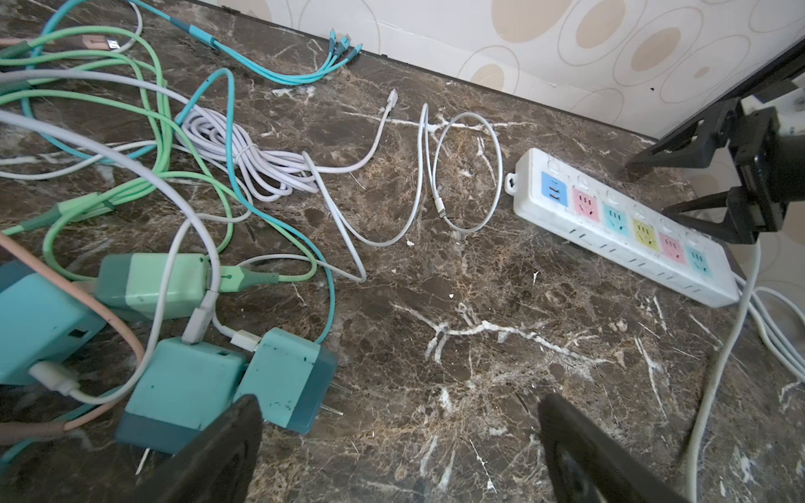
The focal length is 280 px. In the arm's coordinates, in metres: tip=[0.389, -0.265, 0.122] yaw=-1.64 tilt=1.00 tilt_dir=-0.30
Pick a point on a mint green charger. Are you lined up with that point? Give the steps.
Mint green charger: at (150, 283)
Spot straight below the gripper: (340, 414)
Error right in the picture ≈ -0.111 m
Error up in the picture ≈ 0.056 m
Picture right, in the arm's axes = (cos(yaw), sin(yaw)) = (cos(-1.64), sin(-1.64)) = (-0.069, -0.998)
Picture up, in the arm's axes = (-sin(yaw), cos(yaw)) = (0.998, -0.069)
Move = error right × picture right + error up × picture up = -0.111 × (-0.069, -0.998) + 0.056 × (0.998, -0.069) = (0.064, 0.107) m
Target = tip + move = (0.389, -0.265) + (0.064, 0.107) = (0.453, -0.158) m
Distance to move = √(0.064² + 0.107²) = 0.125 m
Lined up (within 0.02 m)? 0.125 ≥ 0.02, so no
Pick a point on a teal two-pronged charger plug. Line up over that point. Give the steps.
Teal two-pronged charger plug: at (287, 382)
Spot straight below the gripper: (340, 414)
Error right in the picture ≈ -0.036 m
Error up in the picture ≈ 0.015 m
Picture right, in the arm's axes = (cos(yaw), sin(yaw)) = (cos(-1.64), sin(-1.64)) = (-0.069, -0.998)
Picture up, in the arm's axes = (-sin(yaw), cos(yaw)) = (0.998, -0.069)
Move = error right × picture right + error up × picture up = -0.036 × (-0.069, -0.998) + 0.015 × (0.998, -0.069) = (0.017, 0.035) m
Target = tip + move = (0.389, -0.265) + (0.017, 0.035) = (0.406, -0.230) m
Distance to move = √(0.017² + 0.035²) = 0.039 m
Lined up before moving (within 0.02 m)? 0.039 ≥ 0.02, so no
